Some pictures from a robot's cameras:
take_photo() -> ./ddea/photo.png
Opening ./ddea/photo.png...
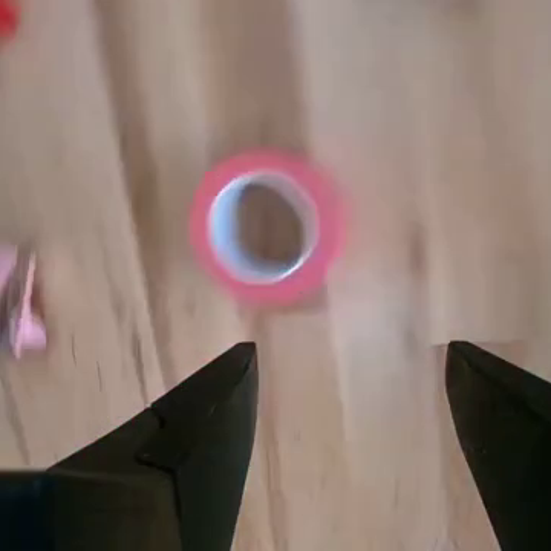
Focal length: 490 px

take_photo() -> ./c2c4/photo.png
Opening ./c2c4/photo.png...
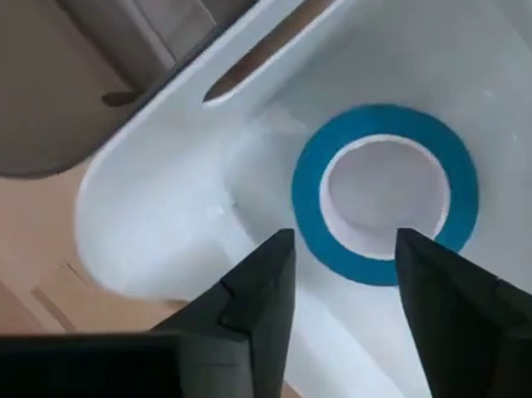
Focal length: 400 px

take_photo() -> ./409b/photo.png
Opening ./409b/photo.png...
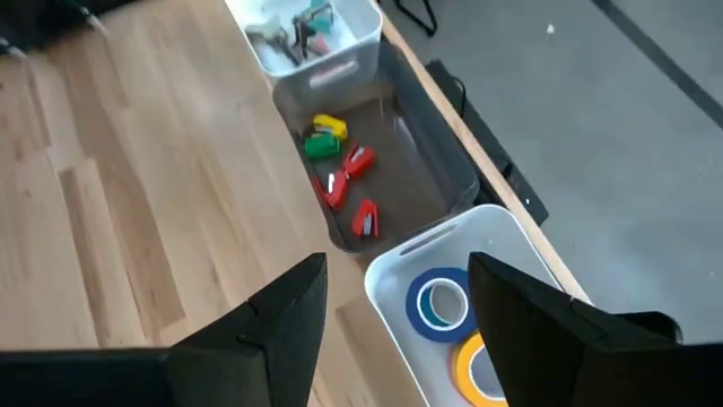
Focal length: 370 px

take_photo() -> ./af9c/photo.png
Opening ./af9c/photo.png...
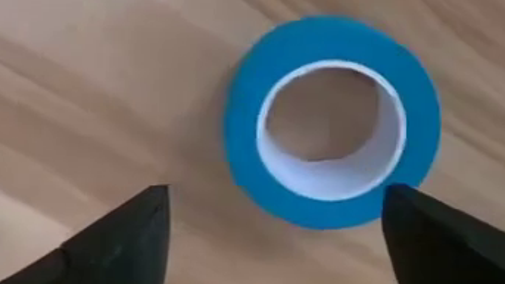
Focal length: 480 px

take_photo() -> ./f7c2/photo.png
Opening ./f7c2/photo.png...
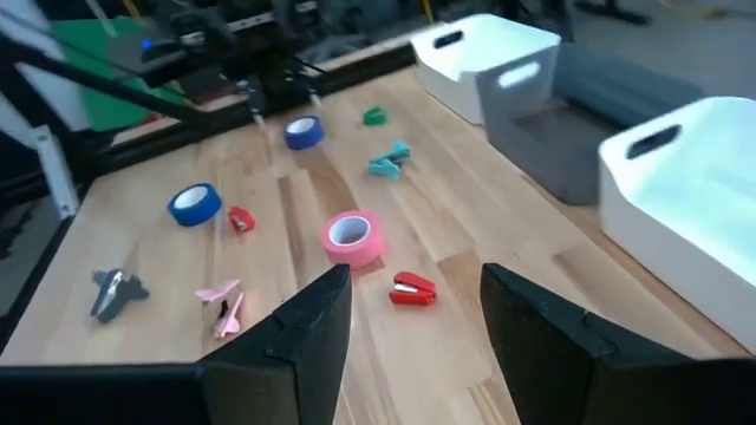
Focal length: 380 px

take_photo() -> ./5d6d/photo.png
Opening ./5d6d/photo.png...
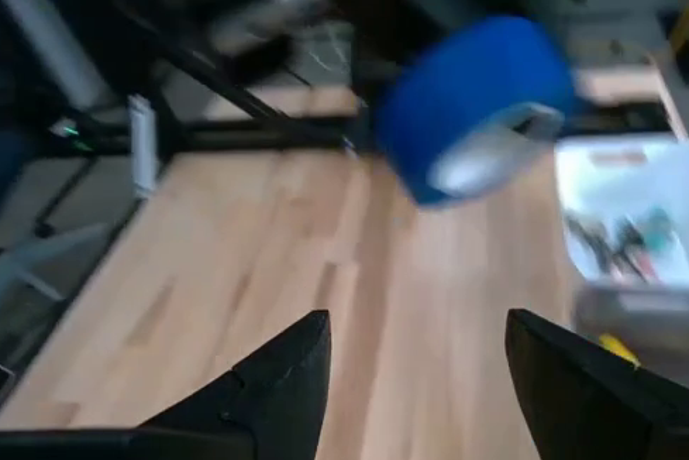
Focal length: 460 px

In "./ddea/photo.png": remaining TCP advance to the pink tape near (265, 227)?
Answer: Approx. 115 millimetres.
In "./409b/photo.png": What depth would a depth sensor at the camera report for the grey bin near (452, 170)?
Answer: 366 millimetres from the camera.
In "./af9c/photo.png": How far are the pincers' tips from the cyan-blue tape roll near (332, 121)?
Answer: About 57 millimetres from the cyan-blue tape roll near (332, 121).
